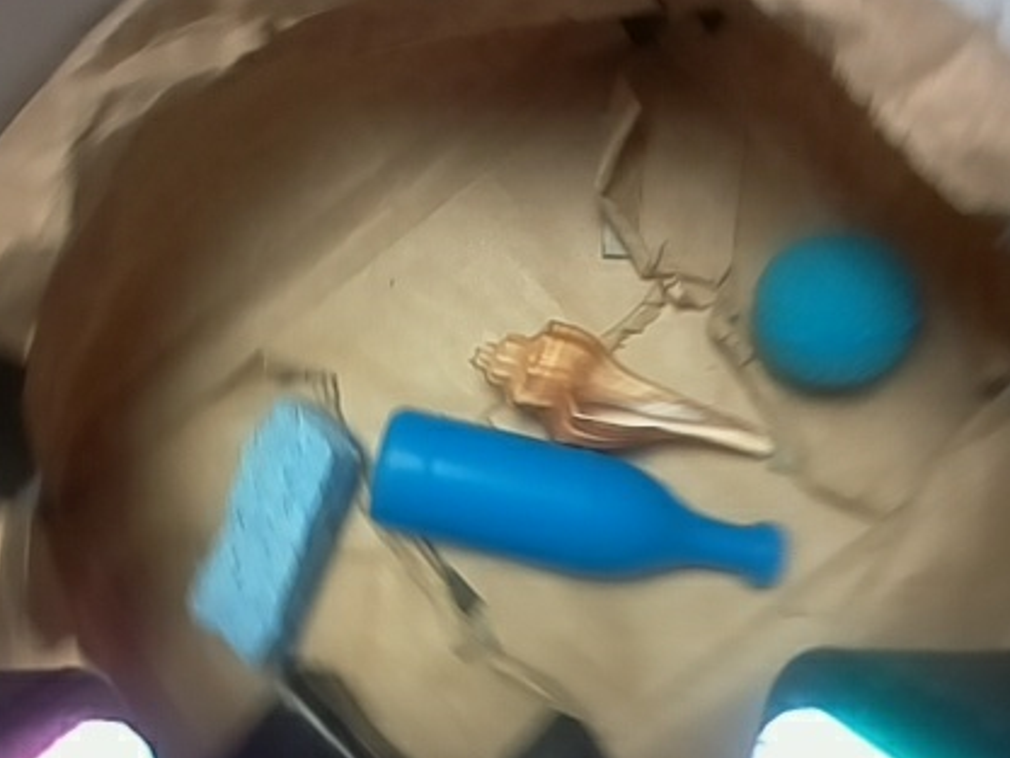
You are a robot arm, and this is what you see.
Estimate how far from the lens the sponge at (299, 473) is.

219 millimetres

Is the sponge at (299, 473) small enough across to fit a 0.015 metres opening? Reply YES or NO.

NO

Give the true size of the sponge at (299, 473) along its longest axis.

68 millimetres

